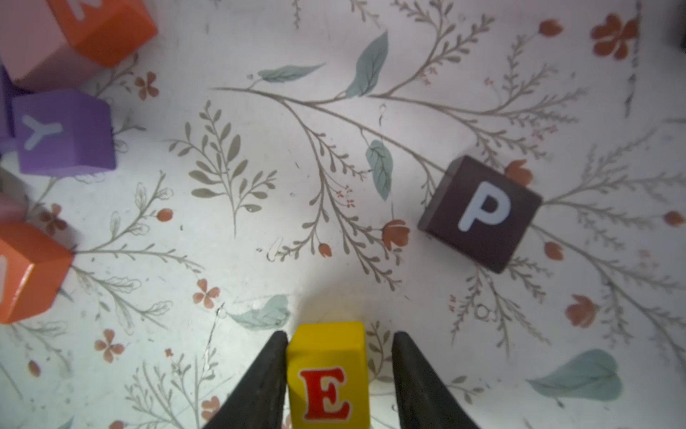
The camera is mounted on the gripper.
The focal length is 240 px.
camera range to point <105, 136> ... 4 inches
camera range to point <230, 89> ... 4 inches
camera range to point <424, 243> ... 4 inches
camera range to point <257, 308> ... 4 inches
